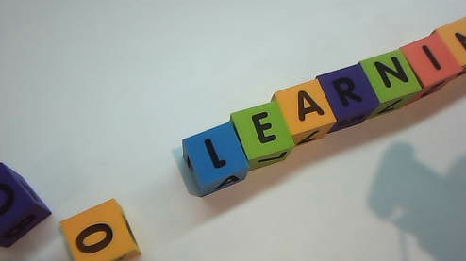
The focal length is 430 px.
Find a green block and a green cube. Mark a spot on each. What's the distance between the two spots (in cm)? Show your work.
Green block: at (261, 128), depth ~ 41.6 cm
Green cube: at (390, 72), depth ~ 44.7 cm
Offset across the image ~ 14.8 cm
Depth offset = 44.7 - 41.6 = 3.1 cm
Straight-line distance = sqrt(offset across the image**2 + depth offset**2) = sqrt(14.8**2 + 3.1**2) = 15.1 cm
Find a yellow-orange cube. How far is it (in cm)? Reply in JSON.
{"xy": [98, 234], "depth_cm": 37.3}
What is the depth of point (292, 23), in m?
0.518
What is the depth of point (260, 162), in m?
0.429
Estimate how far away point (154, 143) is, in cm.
45.6
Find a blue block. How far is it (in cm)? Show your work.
Pixel: (213, 154)
Opposite edges: (204, 131), (227, 186)
Size in the image = sqrt((227 - 204)**2 + (186 - 131)**2) = 60 px
Real size ~ 6.0 cm
Distance = focal length * real size / size in the image = 430 * 6.0 / 60 = 43.0 cm
